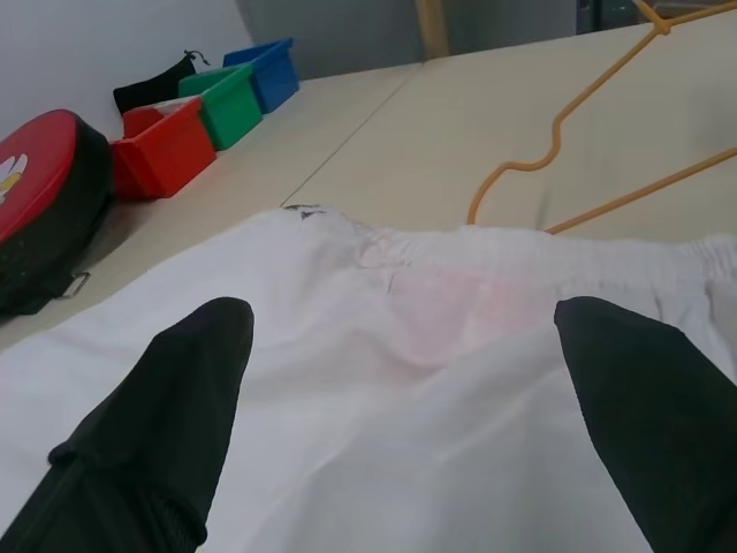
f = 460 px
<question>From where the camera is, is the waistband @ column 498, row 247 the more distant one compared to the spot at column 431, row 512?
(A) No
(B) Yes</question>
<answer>(B)</answer>
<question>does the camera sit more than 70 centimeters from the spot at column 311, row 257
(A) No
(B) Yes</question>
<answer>(A)</answer>
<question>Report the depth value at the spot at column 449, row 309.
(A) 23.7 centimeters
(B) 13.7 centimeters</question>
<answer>(A)</answer>
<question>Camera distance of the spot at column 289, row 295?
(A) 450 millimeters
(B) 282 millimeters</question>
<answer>(B)</answer>
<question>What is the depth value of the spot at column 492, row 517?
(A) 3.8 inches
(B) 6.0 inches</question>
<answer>(B)</answer>
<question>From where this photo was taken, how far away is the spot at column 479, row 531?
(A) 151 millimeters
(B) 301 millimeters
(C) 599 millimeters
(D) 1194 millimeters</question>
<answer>(A)</answer>
